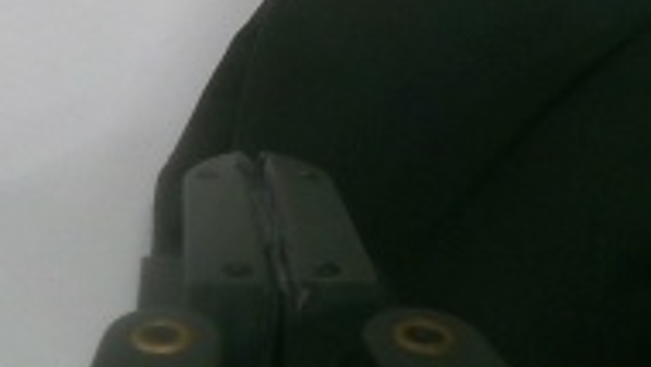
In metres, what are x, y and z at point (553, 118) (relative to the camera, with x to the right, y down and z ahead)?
(0.048, -0.014, 0.174)

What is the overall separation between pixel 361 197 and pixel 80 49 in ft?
0.223

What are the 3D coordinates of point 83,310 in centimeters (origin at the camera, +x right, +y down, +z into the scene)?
(-4.4, 2.3, 13.1)

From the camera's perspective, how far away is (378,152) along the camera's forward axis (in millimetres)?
152

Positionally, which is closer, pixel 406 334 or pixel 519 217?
pixel 406 334

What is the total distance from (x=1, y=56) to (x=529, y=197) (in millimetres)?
113

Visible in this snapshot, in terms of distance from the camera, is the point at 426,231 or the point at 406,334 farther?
the point at 426,231

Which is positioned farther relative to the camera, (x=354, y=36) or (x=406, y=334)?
(x=354, y=36)

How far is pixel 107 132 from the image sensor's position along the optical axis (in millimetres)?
148

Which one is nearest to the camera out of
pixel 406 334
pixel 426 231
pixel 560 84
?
pixel 406 334

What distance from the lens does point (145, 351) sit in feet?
0.227

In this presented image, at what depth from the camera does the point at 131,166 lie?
0.146 metres

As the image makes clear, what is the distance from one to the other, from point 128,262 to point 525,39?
10.3 centimetres

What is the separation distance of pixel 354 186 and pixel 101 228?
1.93 inches

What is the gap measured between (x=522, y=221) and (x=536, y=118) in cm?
2.9

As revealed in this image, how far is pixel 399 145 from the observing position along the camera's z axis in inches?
6.09

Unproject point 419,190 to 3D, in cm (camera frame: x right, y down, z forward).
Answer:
(1.7, 0.1, 15.1)

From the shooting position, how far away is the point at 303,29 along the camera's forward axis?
16.4cm

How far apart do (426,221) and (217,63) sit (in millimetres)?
56

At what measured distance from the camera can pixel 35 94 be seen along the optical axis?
14.7 cm

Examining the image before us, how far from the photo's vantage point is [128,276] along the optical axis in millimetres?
135

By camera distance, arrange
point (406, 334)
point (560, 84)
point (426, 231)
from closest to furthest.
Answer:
point (406, 334), point (426, 231), point (560, 84)

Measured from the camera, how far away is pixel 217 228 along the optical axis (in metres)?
0.091
